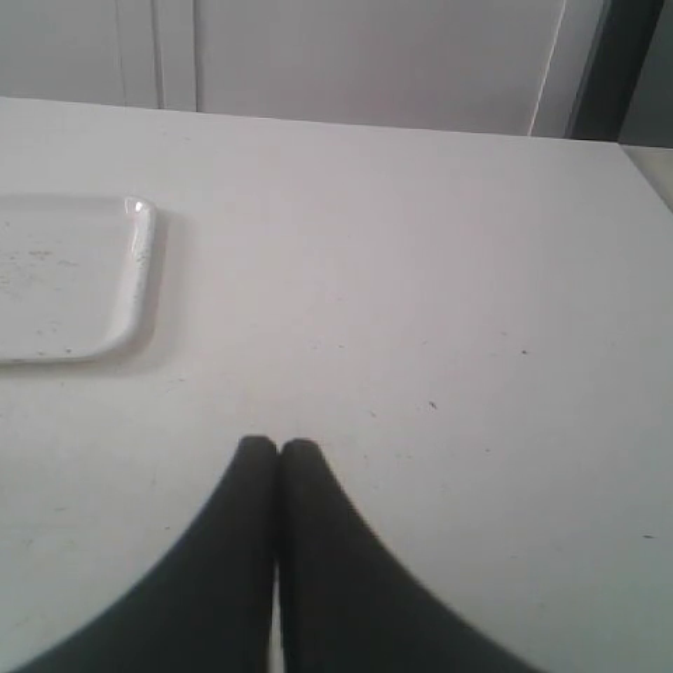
- The tray at (x=30, y=276) closer than 27 cm to the fingertips?
A) Yes
B) No
- B
